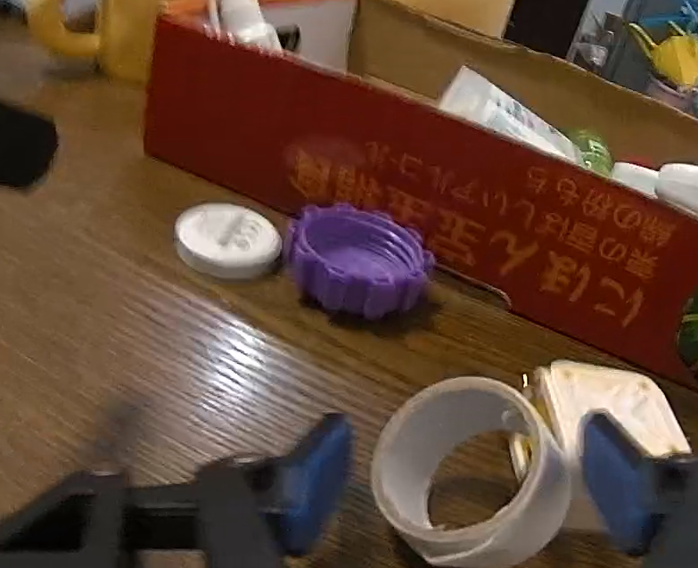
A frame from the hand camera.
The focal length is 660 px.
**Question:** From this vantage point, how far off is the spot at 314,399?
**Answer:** In this image, the depth of the spot at 314,399 is roughly 201 mm.

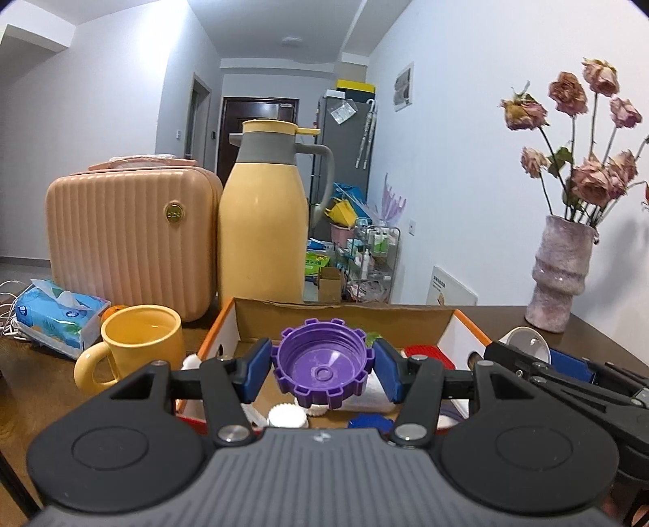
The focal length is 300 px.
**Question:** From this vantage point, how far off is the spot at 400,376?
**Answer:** In this image, the depth of the spot at 400,376 is roughly 104 mm.

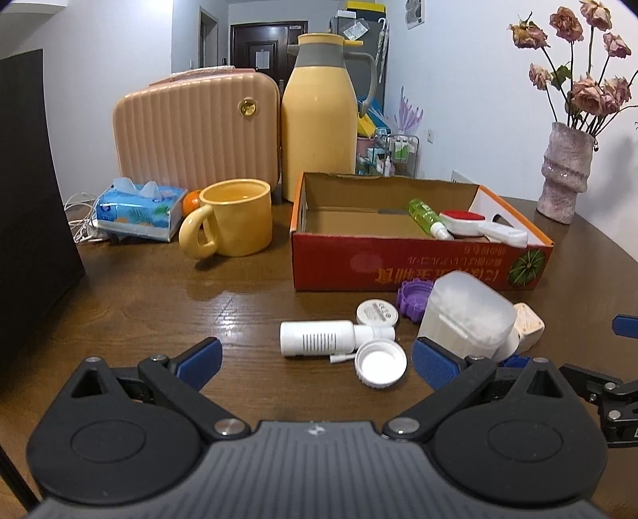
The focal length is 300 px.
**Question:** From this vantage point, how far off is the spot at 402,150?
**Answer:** In this image, the depth of the spot at 402,150 is roughly 1830 mm.

